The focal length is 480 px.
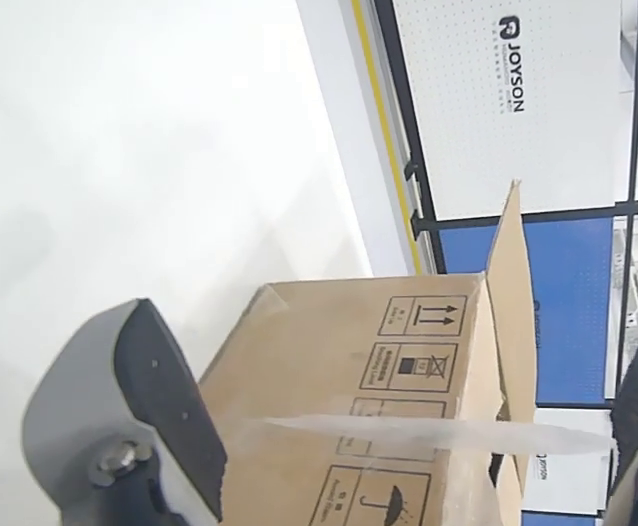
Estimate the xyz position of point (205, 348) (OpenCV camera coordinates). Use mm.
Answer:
(-68, 52, 301)

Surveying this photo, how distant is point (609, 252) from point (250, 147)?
2.552 m

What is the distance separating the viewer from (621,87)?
1953 millimetres

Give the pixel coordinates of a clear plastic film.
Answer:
(432,430)

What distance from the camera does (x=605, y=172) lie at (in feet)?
7.086

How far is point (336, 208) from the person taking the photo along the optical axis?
0.475 m

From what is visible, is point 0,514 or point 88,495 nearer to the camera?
point 88,495

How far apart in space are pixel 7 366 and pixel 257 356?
124mm

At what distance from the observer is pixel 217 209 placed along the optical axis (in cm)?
32.2

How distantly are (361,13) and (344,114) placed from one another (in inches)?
20.19

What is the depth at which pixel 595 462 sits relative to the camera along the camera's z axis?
3204mm

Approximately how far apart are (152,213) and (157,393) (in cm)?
19.3

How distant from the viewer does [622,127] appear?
2034mm

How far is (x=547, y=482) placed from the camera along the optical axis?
3513mm

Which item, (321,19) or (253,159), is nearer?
(253,159)

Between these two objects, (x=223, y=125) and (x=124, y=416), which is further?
(x=223, y=125)

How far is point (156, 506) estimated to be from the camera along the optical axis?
77 millimetres

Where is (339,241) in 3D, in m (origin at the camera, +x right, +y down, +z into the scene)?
(0.021, -0.021, 0.473)
